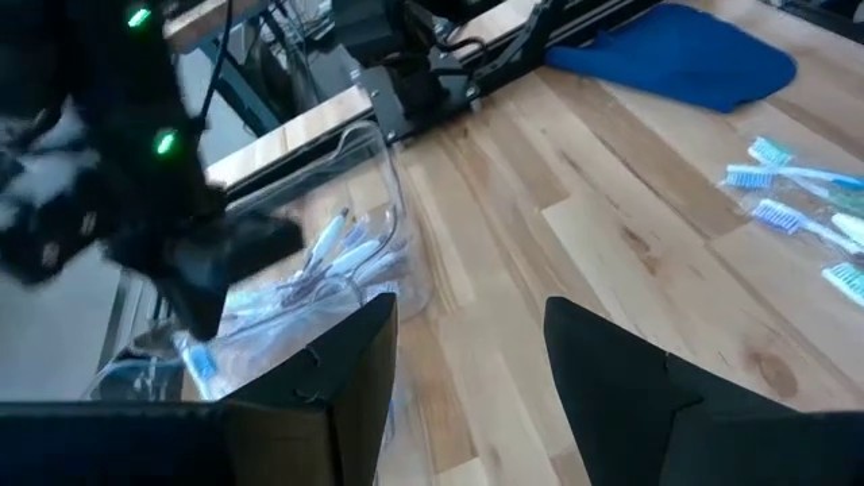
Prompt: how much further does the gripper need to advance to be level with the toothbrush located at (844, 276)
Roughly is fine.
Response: Approximately 16 centimetres.

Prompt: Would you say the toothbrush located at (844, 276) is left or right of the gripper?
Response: It's right for the toothbrush located at (844, 276).

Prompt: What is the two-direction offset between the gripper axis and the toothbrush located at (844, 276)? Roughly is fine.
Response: It's 26 centimetres right and 6 centimetres down.

